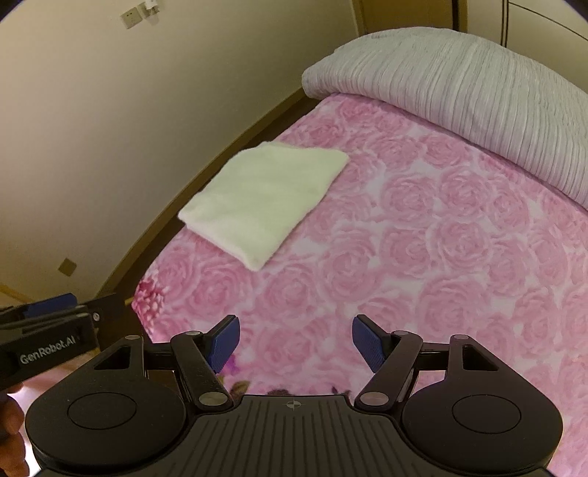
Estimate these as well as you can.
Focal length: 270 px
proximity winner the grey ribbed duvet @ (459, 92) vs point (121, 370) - Point (121, 370)
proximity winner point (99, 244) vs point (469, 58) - Point (469, 58)
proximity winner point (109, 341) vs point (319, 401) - Point (319, 401)
